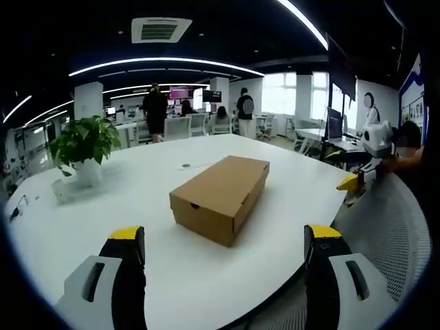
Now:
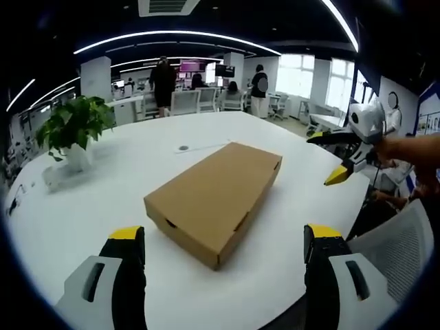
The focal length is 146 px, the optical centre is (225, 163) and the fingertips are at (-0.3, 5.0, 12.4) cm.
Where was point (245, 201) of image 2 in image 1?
[245, 187]
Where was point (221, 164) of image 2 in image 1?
[224, 169]
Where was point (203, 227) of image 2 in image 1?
[219, 203]
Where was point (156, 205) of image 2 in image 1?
[181, 196]
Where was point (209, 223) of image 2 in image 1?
[223, 201]
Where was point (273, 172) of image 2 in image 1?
[263, 171]
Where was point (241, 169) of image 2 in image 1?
[239, 171]
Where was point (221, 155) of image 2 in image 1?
[221, 164]
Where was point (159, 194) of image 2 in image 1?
[181, 190]
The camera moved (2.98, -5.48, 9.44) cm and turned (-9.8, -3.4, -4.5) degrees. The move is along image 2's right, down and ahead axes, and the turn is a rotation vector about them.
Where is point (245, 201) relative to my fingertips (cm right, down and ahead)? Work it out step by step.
In image 1: (245, 187)
Lens distortion: small
Without the rotation = (245, 187) rotated by (9.8, 3.4, 4.5) degrees = (253, 164)
Shift in y = 164 − 201 = -37 px
Pixels from centre = 164 − 163 = 1 px
Depth = (focal length × move down − pixels from centre × move ahead) / shift = (146 × (-5.48) − 1 × 9.44) / (-37) = (-800.08 − 9.44) / (-37) = -809.52 / (-37) = 21.9 cm
Right of the camera = (x − centre x) × depth / focal length = (245 − 225) × 21.9 / 146 = 3.0 cm
Down from the camera = (y − centre y) × depth / focal length = (201 − 163) × 21.9 / 146 = 5.7 cm
From the fingertips = (right, down, depth) − fingertips = (3.0, 5.7, 21.9) − (-0.3, 5.0, 12.4) = (3.3, 0.7, 9.5) cm
Is that point where the fingertips would close? no
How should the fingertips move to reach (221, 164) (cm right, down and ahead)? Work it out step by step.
In image 1: (224, 169)
Lens distortion: small
Without the rotation = (224, 169) rotated by (9.8, 3.4, 4.5) degrees = (233, 144)
Shift in y = 144 − 164 = -20 px
Pixels from centre = 144 − 163 = -19 px
Depth = (focal length × move down − pixels from centre × move ahead) / shift = (146 × (-5.48) − (-19) × 9.44) / (-20) = (-800.08 − (-179.36)) / (-20) = -620.72 / (-20) = 31.0 cm
Right of the camera ≈ -0.7 cm
Down from the camera ≈ 0.2 cm
From the fingertips = (right, down, depth) − fingertips = (-0.7, 0.2, 31.0) − (-0.3, 5.0, 12.4) = (-0.4, -4.8, 18.6) cm
Is that point where the fingertips would close? no
